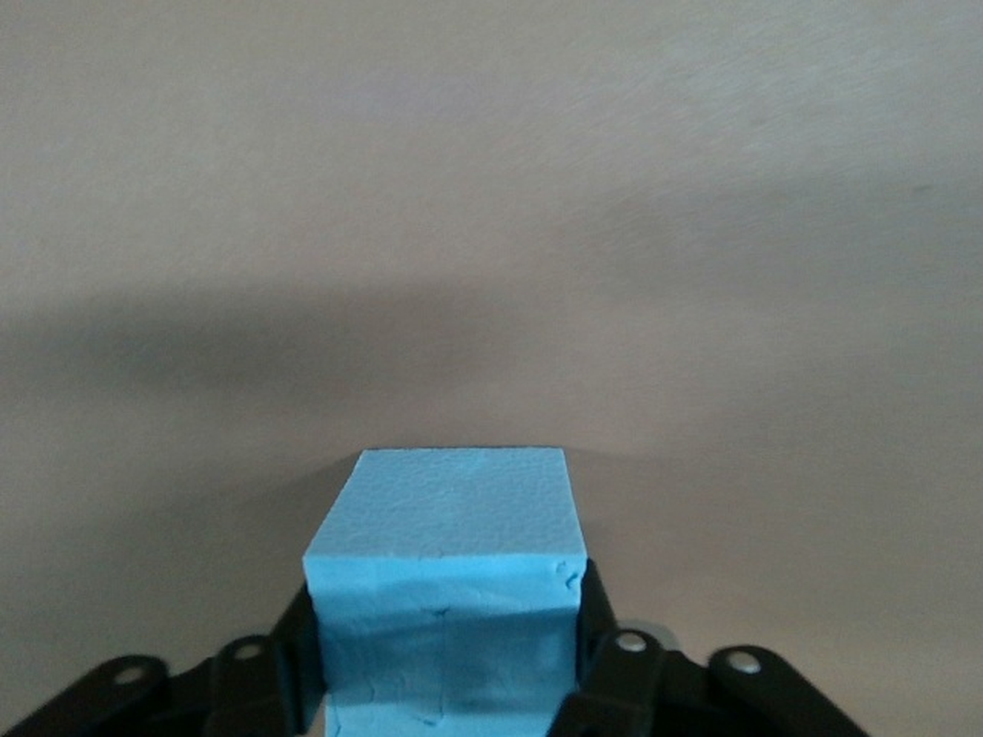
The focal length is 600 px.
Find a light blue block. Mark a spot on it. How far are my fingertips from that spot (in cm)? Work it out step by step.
Where the fingertips would meet: pixel (456, 587), depth: about 16.4 cm
Light blue block: pixel (446, 561), depth: about 12.4 cm
Forward = object depth - fingertip depth = 12.4 - 16.4 = -4.0 cm
Right of the fingertips: about 0.1 cm
Down from the fingertips: about -2.0 cm
Total distance = sqrt(forward^2 + right^2 + down^2) = sqrt((-4.0)^2 + 0.1^2 + (-2.0)^2) = 4.5 cm
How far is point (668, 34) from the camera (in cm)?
14.7
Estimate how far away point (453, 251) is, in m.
0.16
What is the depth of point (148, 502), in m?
0.18
